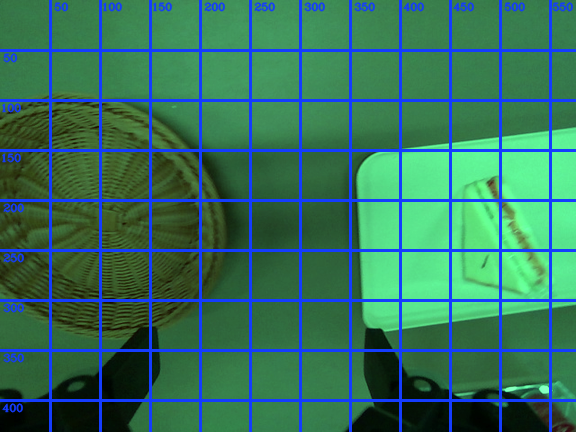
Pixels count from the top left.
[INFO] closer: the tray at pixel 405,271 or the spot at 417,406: the spot at 417,406
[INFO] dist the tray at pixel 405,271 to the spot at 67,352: 0.503 m
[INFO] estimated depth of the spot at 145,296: 0.460 m
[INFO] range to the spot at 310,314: 0.509 m
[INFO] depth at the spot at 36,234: 0.429 m
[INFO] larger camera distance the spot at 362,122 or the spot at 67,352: the spot at 67,352
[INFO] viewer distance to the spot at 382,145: 0.431 m
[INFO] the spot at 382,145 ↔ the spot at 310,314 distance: 0.257 m
